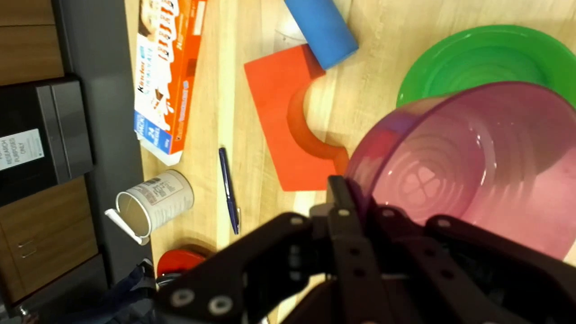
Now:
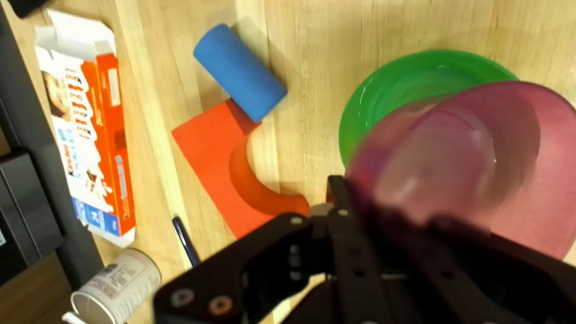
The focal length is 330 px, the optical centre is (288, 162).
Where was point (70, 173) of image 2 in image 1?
[140, 88]
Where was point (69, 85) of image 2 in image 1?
[162, 8]
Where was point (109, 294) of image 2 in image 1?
[150, 200]
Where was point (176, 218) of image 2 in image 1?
[222, 148]
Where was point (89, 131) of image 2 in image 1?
[168, 53]
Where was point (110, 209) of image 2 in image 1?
[167, 127]
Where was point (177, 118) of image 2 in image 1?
[249, 56]
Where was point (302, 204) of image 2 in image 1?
[342, 155]
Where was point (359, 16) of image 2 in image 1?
out of view
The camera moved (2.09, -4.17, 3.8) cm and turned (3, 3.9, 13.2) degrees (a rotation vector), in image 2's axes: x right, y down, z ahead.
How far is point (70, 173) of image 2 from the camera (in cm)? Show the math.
Same point in image 1: (140, 88)
Lens distortion: small
Without the rotation = (140, 88) rotated by (-3, -3.9, -13.2) degrees = (102, 143)
Parallax in x = 102 - 70 = 32 px
Pixels from centre = 102 - 288 = -186 px
Depth = (focal length · move right - pixels from centre · move ahead) / parallax = (330 · 2.09 - (-186) · 3.8) / 32 = (689.7 - (-706.8)) / 32 = 1396.5 / 32 = 43.6 cm
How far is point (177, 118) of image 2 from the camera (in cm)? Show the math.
Same point in image 1: (249, 56)
Lens distortion: small
Without the rotation = (249, 56) rotated by (-3, -3.9, -13.2) degrees = (206, 88)
Parallax in y = 88 - 118 = -30 px
Pixels from centre = 88 - 162 = -74 px
Depth = (focal length · move down - pixels from centre · move ahead) / parallax = (330 · (-4.17) - (-74) · 3.8) / (-30) = (-1376.1 - (-281.2)) / (-30) = -1094.9 / (-30) = 36.5 cm
